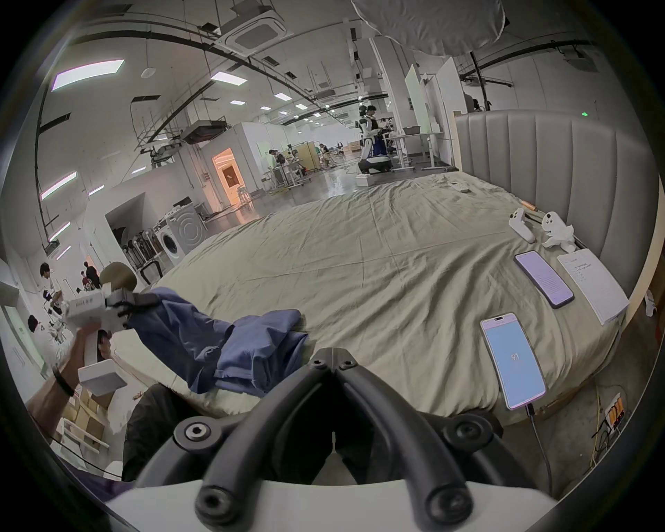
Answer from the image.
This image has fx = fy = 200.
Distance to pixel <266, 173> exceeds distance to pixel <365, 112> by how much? 300 centimetres
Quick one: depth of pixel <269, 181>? 651 centimetres
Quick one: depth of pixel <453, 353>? 23 centimetres
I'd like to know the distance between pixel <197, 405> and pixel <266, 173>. 739 centimetres
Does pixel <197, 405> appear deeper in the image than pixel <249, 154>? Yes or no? no
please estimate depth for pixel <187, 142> 482 centimetres
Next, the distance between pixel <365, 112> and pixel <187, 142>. 618 centimetres
